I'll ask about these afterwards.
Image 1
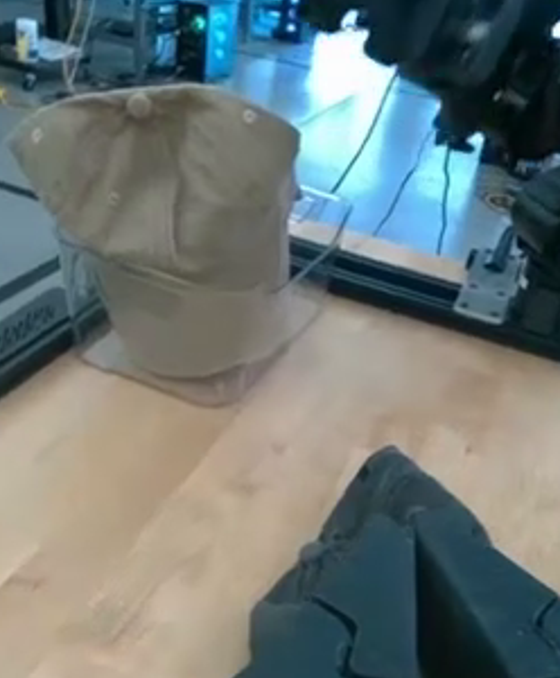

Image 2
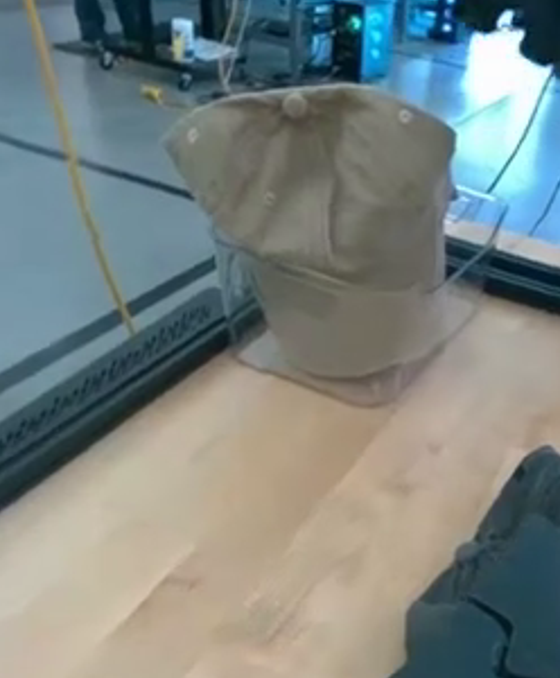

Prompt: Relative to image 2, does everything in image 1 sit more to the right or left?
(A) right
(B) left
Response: B

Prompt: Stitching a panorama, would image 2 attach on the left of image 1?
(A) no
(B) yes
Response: B

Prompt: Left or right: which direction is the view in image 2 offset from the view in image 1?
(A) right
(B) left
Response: B

